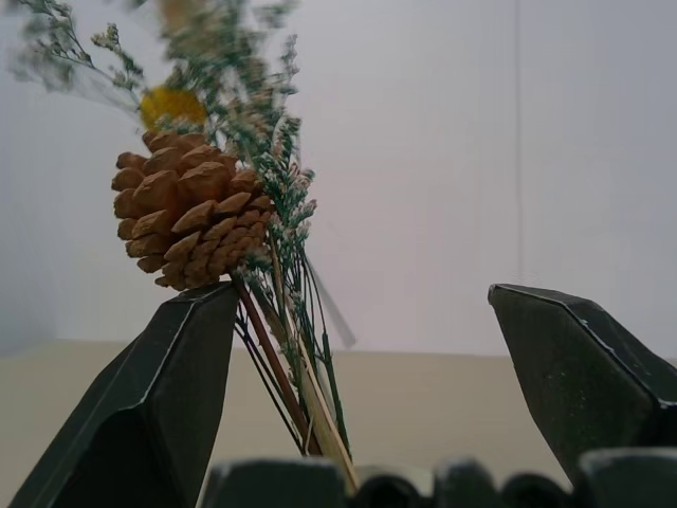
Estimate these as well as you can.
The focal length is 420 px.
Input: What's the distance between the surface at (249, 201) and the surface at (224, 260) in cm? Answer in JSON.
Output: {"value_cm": 1.9}
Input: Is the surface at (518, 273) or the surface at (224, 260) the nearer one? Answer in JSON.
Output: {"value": "surface at (224, 260)"}
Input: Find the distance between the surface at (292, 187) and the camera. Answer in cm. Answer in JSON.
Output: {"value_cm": 14.4}
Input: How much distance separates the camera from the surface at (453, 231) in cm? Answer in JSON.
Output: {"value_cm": 57.9}
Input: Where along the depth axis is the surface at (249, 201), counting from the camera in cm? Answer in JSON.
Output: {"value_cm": 11.7}
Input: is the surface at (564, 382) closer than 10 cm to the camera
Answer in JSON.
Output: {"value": true}
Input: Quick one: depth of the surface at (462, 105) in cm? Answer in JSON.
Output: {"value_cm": 54.8}
